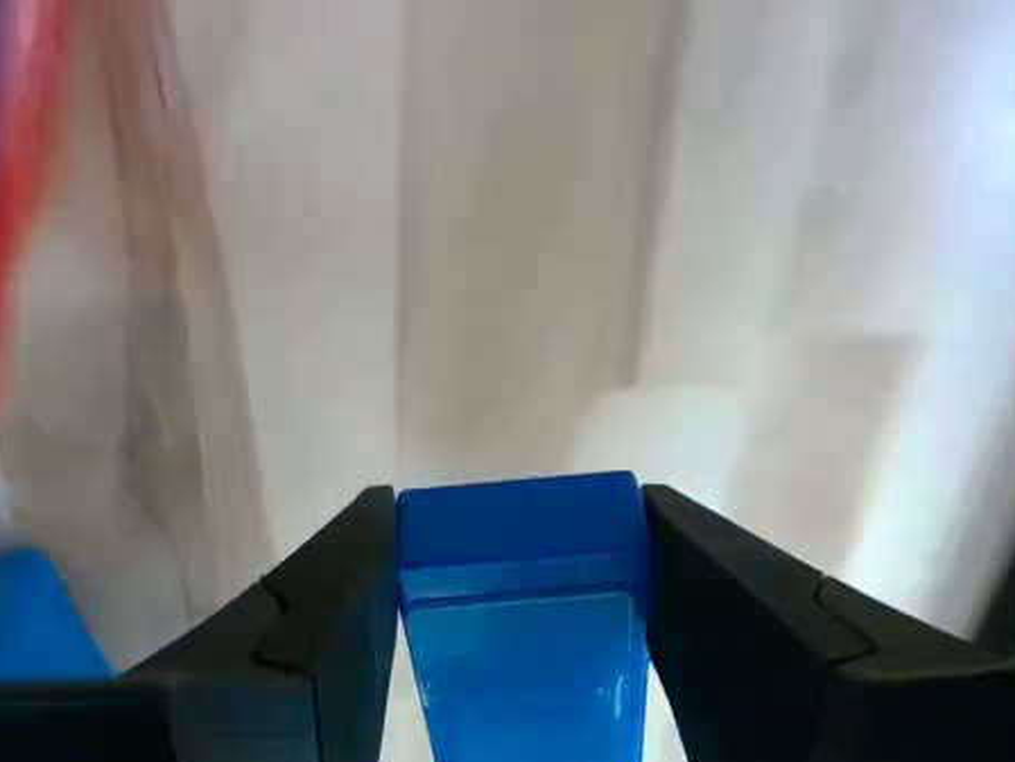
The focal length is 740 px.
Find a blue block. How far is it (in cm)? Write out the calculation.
Pixel: (523, 550)
Edge pixels: (411, 650), (643, 631)
Size in the image = √((643 − 411)² + (650 − 631)²) = 233 px
Real size ≈ 3.1 cm
Distance from the camera = focal length × real size / size in the image = 740 × 3.1 / 233 = 9.8 cm
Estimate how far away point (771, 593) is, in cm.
7.0
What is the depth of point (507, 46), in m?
0.145
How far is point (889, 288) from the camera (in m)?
0.180
